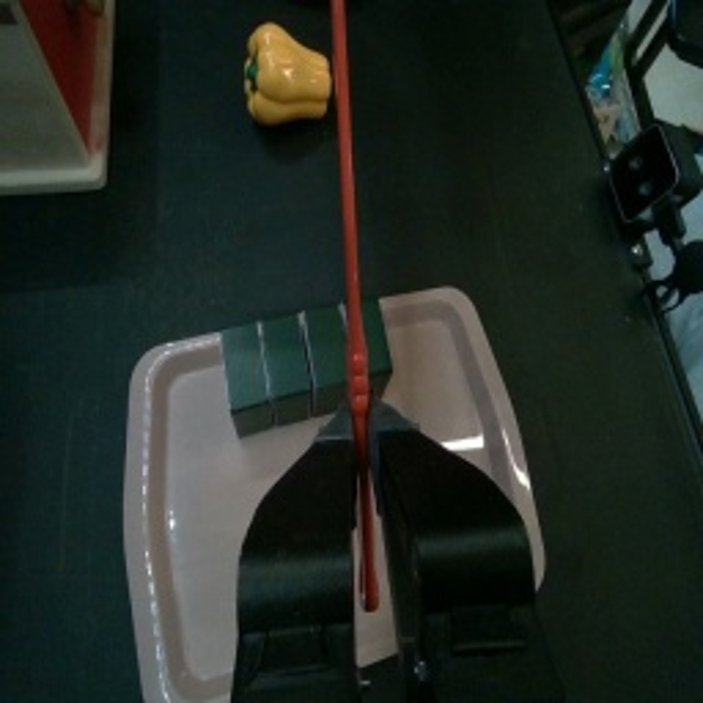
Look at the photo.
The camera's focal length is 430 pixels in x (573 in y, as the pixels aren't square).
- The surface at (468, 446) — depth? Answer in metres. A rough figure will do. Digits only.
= 0.27
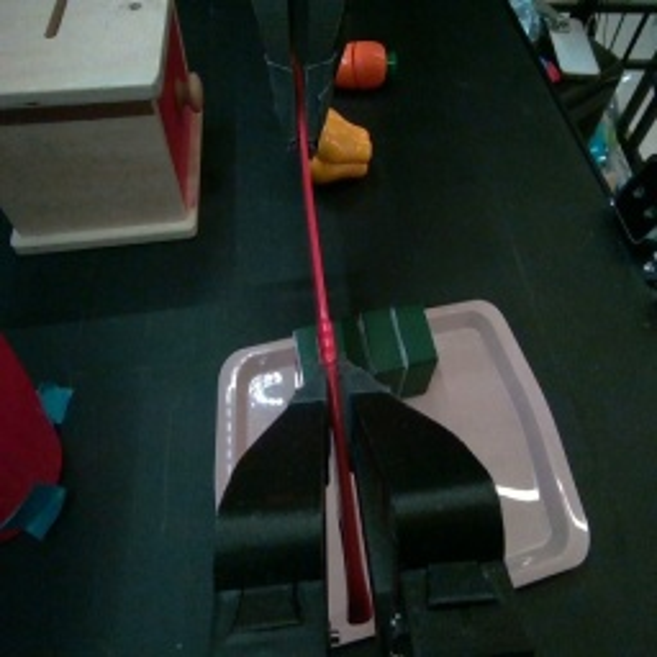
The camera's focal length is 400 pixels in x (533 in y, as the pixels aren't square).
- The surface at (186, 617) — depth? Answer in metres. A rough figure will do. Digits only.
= 0.23
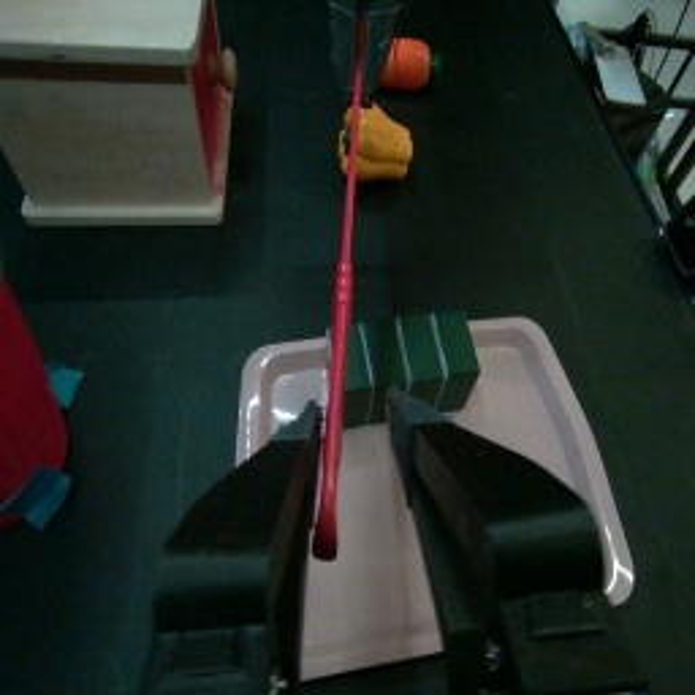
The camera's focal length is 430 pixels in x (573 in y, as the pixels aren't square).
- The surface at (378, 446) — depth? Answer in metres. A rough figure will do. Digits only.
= 0.27
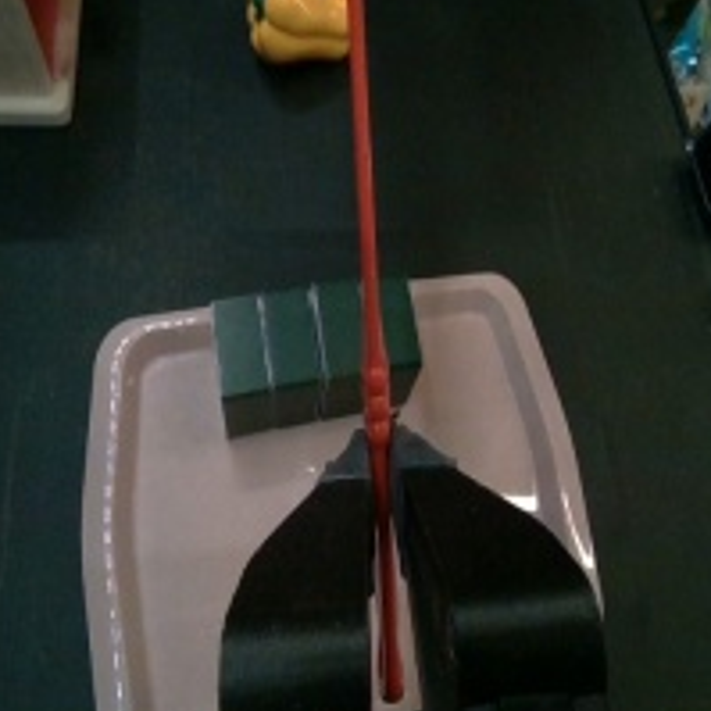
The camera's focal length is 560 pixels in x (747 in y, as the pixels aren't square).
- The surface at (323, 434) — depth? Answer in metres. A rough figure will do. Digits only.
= 0.27
